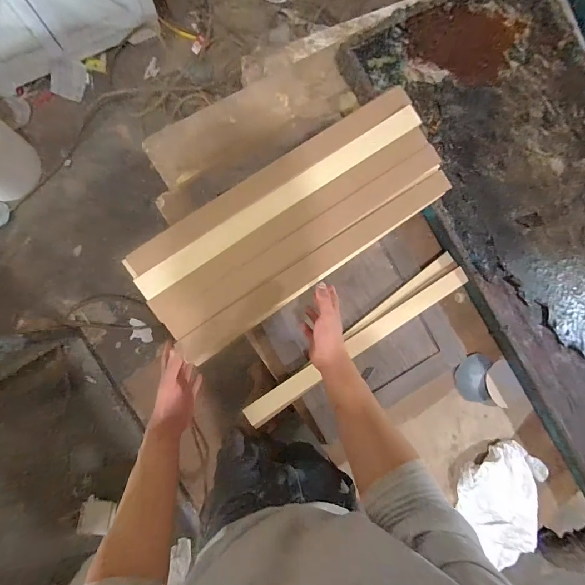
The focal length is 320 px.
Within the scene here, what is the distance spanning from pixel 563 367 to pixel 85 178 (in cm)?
166.1

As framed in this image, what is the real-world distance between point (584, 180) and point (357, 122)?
2.127 ft

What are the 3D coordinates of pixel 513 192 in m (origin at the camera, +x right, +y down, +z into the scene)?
(0.552, -0.249, 0.782)

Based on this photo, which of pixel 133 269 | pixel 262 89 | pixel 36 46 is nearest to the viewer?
pixel 133 269

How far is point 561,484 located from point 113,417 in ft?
4.767

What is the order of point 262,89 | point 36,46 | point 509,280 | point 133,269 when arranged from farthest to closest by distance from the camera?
1. point 36,46
2. point 509,280
3. point 262,89
4. point 133,269

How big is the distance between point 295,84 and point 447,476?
3.167 feet

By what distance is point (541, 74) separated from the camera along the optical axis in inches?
30.62

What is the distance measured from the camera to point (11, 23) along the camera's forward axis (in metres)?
1.011

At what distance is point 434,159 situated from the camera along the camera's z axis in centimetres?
59.7

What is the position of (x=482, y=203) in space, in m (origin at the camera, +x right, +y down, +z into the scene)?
(0.457, -0.212, 0.754)

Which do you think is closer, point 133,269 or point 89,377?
point 133,269

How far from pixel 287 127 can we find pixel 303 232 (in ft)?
0.995

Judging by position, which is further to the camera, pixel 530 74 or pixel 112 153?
pixel 112 153

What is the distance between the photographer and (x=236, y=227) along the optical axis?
553 mm

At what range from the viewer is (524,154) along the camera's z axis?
0.794 metres

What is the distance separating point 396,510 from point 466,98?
87.3cm

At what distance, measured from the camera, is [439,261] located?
0.728 metres

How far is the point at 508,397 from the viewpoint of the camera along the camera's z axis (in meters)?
0.750

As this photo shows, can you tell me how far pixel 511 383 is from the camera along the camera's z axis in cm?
75.0

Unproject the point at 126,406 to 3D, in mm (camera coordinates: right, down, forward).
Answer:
(-655, 452, 1249)

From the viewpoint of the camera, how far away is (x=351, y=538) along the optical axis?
340mm
